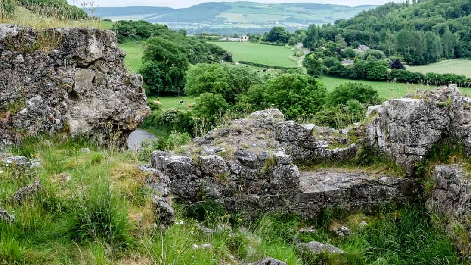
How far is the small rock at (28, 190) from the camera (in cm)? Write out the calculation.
Edges: (12, 199), (41, 184)
Actual size ≈ 41.1 cm
Apparent size = √((41 - 12)² + (199 - 184)²) = 33 px
Focal length ≈ 450 px
Distance = focal length × actual size / apparent size = 450 × 41.1 / 33 = 560.5 cm
